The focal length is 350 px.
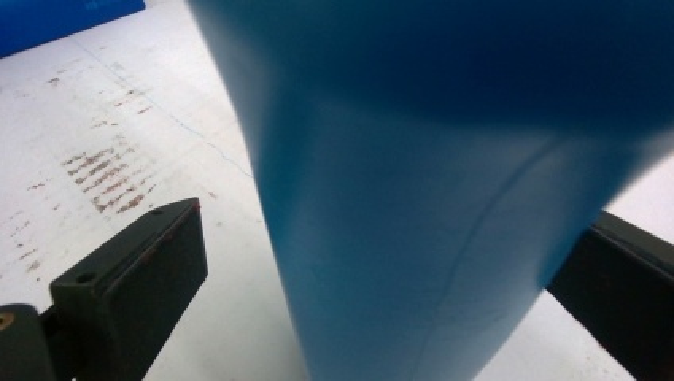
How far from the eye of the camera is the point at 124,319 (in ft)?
0.20

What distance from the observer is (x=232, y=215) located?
0.20 meters

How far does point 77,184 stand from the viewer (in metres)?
0.22

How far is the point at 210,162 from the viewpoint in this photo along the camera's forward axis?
22.9 centimetres

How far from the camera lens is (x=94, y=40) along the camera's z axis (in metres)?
0.34

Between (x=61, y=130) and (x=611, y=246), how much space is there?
320 mm

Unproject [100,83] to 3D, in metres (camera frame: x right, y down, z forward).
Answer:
(-0.201, -0.091, 0.293)

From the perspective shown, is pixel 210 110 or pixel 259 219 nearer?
pixel 259 219

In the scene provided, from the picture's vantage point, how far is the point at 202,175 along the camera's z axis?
0.22 metres

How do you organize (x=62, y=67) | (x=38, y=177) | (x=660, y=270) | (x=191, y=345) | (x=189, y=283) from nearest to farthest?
(x=660, y=270)
(x=189, y=283)
(x=191, y=345)
(x=38, y=177)
(x=62, y=67)

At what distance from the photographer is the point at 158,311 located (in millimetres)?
72

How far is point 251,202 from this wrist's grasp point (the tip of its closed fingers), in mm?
112

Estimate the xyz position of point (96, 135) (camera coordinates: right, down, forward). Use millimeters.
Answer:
(-174, -39, 248)

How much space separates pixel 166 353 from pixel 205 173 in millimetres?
110

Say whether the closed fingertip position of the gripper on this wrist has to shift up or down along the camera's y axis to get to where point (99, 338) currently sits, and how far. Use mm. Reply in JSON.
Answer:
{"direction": "down", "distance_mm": 19}

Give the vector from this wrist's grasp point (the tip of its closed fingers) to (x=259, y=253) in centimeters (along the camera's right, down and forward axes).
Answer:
(-5.0, 2.7, 7.2)

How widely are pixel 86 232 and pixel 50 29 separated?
27.0 cm

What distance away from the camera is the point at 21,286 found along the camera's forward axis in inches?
6.79

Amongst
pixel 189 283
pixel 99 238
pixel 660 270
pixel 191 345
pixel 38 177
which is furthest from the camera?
pixel 38 177

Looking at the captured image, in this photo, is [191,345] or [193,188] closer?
[191,345]

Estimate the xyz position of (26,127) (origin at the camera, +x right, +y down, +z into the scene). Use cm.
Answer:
(-22.9, -4.6, 25.4)

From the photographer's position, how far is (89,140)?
0.802 feet

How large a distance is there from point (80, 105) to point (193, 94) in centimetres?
8.7

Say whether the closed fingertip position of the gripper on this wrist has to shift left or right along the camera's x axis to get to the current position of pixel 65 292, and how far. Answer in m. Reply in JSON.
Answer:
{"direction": "left", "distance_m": 0.054}

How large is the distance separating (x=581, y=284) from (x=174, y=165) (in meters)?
0.22

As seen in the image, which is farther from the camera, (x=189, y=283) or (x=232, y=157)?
(x=232, y=157)

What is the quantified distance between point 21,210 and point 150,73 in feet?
0.50
